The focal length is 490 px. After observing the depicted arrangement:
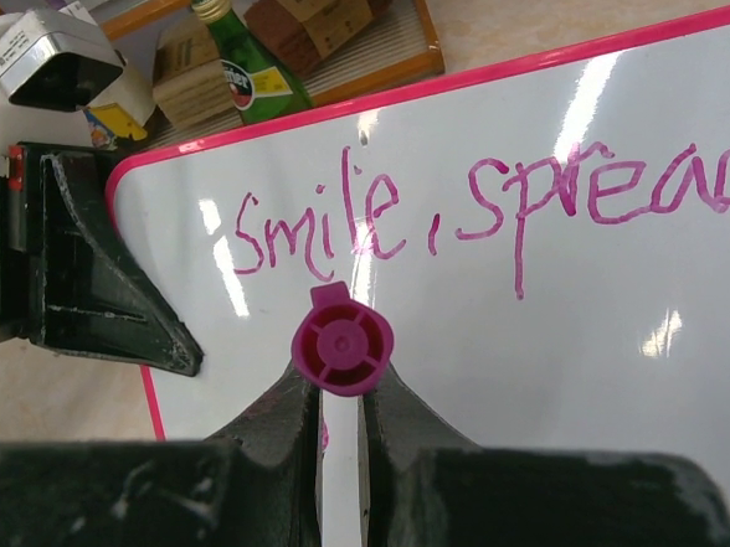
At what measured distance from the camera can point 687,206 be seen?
0.553 feet

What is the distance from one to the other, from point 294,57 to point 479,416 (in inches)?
18.60

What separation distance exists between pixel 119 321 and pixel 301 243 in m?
0.11

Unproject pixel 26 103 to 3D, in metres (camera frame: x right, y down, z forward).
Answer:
(-0.160, -0.080, 0.227)

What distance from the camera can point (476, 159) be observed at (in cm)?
18.9

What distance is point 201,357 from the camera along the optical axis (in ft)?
0.80

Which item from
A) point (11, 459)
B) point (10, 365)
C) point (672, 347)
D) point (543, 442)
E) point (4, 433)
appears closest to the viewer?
point (11, 459)

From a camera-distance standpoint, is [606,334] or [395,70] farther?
[395,70]

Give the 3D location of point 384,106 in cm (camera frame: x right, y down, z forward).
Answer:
(0.8, -6.7, 19.6)

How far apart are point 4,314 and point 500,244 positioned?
0.23 m

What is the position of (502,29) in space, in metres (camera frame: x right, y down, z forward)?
(0.146, -0.260, 0.519)

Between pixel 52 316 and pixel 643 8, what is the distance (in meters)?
0.55

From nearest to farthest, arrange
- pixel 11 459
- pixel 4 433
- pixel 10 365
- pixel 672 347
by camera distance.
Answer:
1. pixel 11 459
2. pixel 672 347
3. pixel 4 433
4. pixel 10 365

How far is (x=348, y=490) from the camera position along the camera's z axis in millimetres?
231

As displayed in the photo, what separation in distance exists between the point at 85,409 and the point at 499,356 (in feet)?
1.35

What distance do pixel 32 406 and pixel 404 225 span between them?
46.3cm

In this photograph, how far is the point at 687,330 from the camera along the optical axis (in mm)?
174

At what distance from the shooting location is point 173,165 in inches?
9.11

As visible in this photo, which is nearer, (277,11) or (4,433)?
(4,433)

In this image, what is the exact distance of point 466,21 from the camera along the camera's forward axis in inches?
21.55

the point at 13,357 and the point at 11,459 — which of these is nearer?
the point at 11,459

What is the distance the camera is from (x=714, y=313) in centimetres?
17.1

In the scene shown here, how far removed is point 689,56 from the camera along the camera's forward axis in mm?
162
